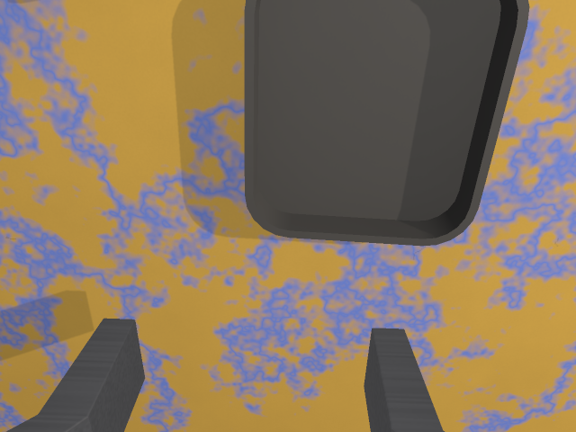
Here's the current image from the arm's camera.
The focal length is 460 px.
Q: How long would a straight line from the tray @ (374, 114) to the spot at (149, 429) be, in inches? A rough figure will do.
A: 8 in.
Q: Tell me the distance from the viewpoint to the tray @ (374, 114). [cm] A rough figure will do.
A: 17 cm.
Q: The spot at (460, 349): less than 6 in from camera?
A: No.
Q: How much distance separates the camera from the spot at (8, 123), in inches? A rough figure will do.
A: 7 in.
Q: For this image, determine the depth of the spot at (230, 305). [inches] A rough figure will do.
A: 8 in.
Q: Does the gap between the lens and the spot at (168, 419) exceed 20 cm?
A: Yes.
